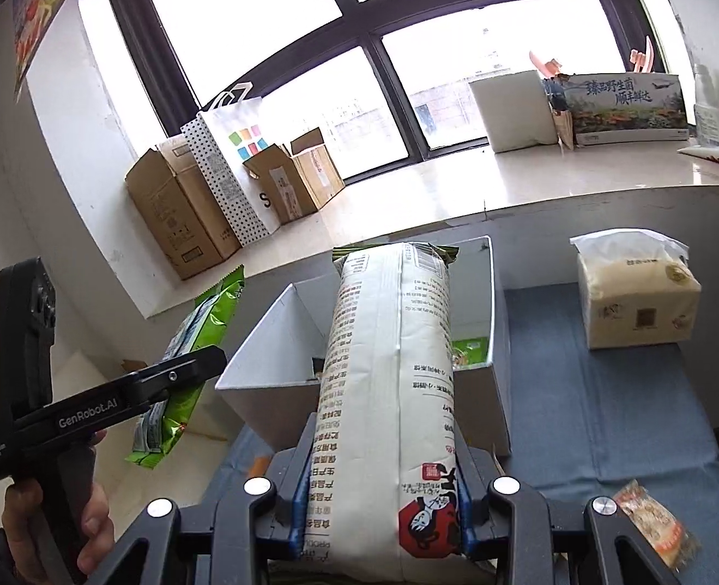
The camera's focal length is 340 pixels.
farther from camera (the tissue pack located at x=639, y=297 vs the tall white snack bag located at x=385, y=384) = The tissue pack
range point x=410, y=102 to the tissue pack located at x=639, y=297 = 82.7 centimeters
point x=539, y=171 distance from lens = 47.5 centimeters
